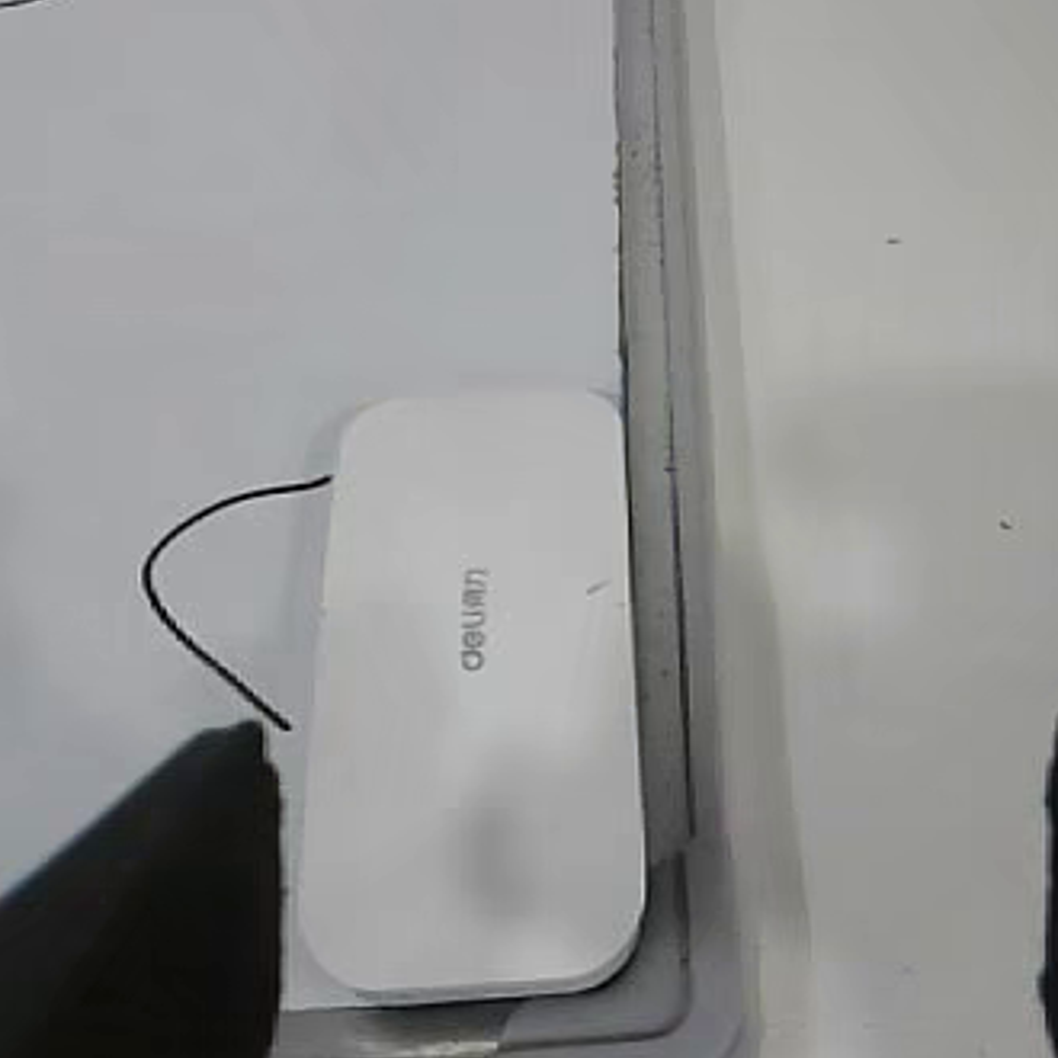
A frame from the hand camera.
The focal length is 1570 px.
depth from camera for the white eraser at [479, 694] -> 29.4 cm.
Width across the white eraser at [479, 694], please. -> 6.2 cm.
